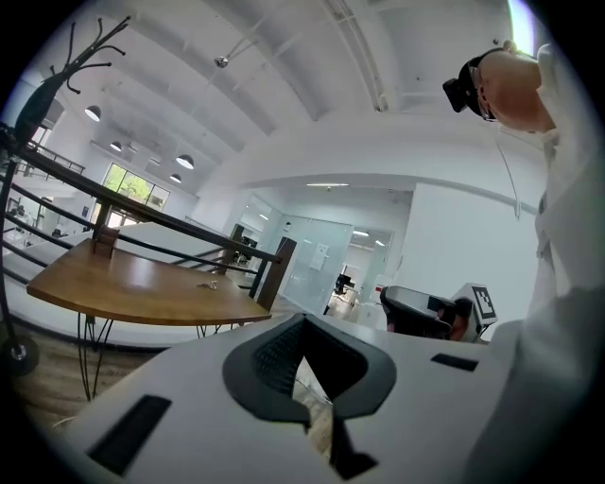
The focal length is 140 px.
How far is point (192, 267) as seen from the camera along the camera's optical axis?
7.017ft

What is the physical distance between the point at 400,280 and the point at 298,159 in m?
2.114

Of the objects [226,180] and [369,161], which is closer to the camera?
[369,161]

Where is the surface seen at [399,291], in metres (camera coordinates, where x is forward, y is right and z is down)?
(0.166, 0.130, 0.065)

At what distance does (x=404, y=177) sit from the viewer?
118.0 cm

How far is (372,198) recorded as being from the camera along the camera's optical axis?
3.282m

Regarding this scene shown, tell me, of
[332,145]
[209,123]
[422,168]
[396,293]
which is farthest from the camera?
[209,123]

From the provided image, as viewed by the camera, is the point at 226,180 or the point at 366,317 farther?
the point at 226,180

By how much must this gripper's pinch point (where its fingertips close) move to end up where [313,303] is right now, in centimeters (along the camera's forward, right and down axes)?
(343.5, 25.7, 151.5)

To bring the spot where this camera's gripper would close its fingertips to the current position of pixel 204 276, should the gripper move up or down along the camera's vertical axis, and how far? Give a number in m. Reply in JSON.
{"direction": "down", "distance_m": 0.181}

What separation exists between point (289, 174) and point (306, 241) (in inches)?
87.38

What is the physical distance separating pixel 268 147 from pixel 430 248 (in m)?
3.274

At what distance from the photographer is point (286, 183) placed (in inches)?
89.72

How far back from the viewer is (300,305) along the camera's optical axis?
368.1 centimetres

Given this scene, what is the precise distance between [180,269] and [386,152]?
2.176m

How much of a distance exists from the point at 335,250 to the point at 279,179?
218.5 cm

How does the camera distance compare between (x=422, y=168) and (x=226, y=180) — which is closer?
(x=422, y=168)

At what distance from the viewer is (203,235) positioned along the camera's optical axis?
96.1 cm

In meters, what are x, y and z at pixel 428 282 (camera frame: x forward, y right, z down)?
(0.984, 1.089, 0.334)

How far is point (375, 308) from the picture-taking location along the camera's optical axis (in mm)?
1843

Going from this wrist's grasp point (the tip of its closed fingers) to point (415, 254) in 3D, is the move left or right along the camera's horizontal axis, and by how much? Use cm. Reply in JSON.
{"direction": "right", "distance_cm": 100.5}

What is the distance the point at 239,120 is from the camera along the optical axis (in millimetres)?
2655

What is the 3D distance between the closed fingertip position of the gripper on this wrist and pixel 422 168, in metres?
1.696

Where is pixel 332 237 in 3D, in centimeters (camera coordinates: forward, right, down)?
(365.3, 75.4, -15.6)

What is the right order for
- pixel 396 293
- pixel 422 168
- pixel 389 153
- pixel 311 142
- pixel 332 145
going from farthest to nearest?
pixel 311 142 > pixel 332 145 > pixel 389 153 > pixel 422 168 > pixel 396 293

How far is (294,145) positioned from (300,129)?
450 millimetres

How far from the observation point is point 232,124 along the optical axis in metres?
2.783
